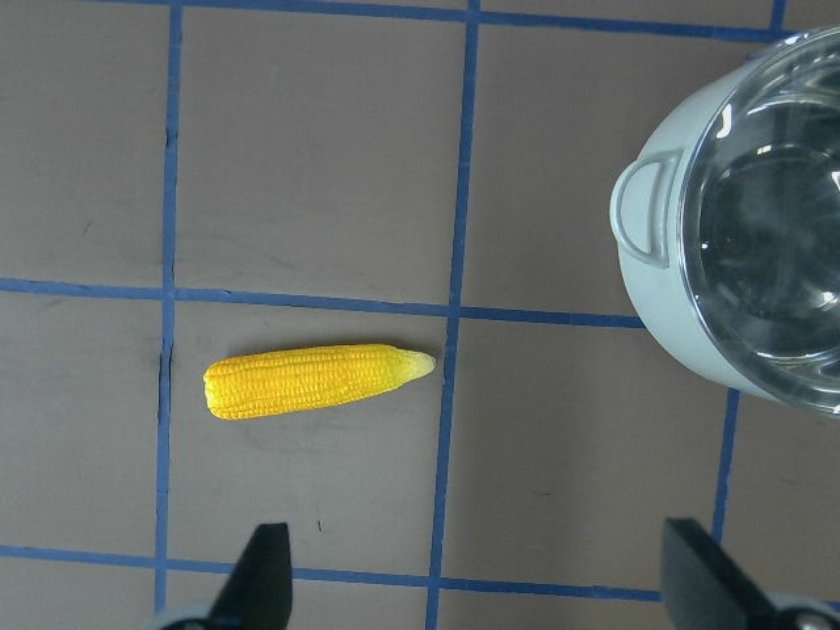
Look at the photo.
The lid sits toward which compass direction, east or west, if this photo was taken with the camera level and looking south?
west
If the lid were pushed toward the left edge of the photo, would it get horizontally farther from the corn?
no
